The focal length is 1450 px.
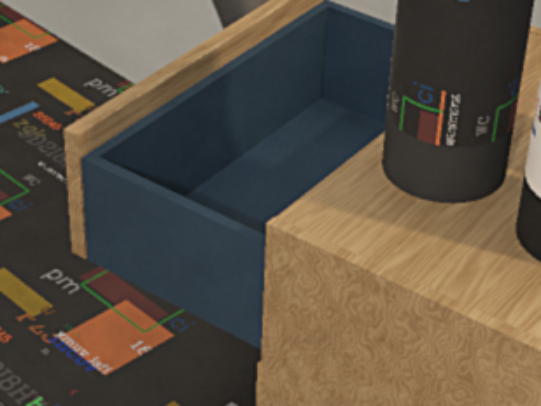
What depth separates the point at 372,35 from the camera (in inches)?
43.50

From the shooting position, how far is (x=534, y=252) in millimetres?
821

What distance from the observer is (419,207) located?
85.9 centimetres

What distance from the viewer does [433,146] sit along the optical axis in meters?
0.84

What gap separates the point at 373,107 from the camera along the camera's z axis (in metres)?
1.14

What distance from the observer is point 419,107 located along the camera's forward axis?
2.734 feet

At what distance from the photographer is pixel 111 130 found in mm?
958

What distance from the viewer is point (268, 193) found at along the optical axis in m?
1.06
